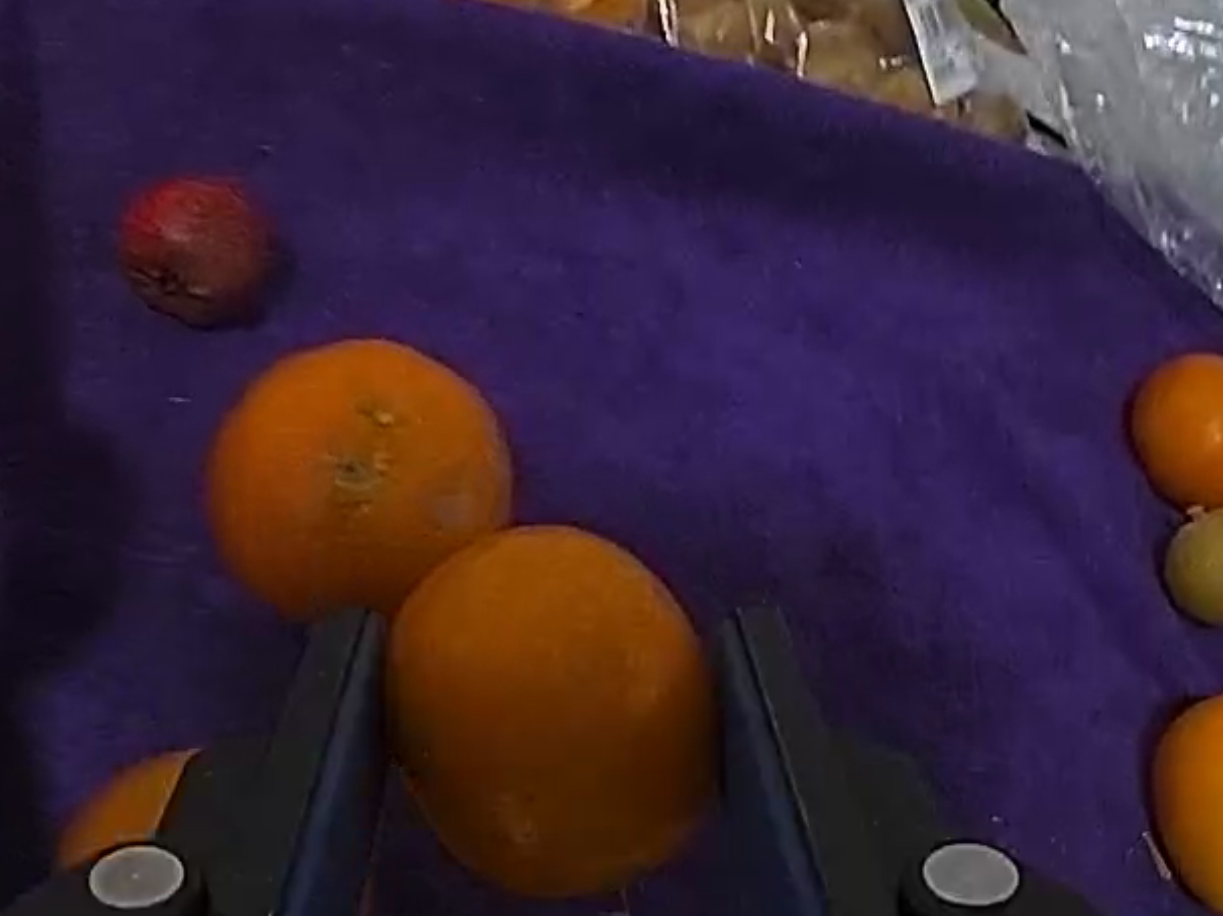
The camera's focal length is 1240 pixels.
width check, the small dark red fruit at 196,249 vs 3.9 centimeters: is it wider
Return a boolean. False
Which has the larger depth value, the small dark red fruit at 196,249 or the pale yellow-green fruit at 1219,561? The pale yellow-green fruit.
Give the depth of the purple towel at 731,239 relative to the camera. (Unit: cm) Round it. Roughly 27 centimeters.
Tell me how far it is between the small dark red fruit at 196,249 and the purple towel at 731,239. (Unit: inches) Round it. Roughly 5 inches.
